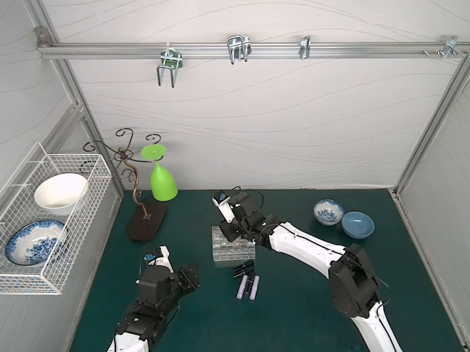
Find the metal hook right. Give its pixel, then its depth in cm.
(450, 45), 78.8 cm
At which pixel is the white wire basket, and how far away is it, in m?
(27, 238), 0.646 m
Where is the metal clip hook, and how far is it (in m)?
(305, 49), 0.800 m
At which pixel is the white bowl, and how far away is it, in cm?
(67, 189), 73.6 cm
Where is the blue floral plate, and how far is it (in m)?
(34, 242), 0.657 m
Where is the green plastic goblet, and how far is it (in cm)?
(163, 187), 93.6 cm
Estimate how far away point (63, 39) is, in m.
0.823
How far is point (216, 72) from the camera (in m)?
0.896
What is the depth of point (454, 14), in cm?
79.7
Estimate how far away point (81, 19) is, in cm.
79.4
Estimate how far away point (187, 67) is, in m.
0.880
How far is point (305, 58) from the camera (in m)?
0.808
